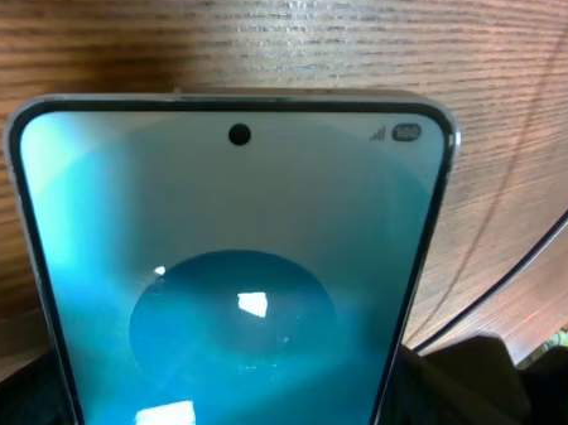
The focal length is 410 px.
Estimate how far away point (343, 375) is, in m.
0.083
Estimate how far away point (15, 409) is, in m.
0.066
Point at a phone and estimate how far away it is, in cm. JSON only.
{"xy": [229, 212], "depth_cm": 6.3}
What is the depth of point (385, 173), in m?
0.063
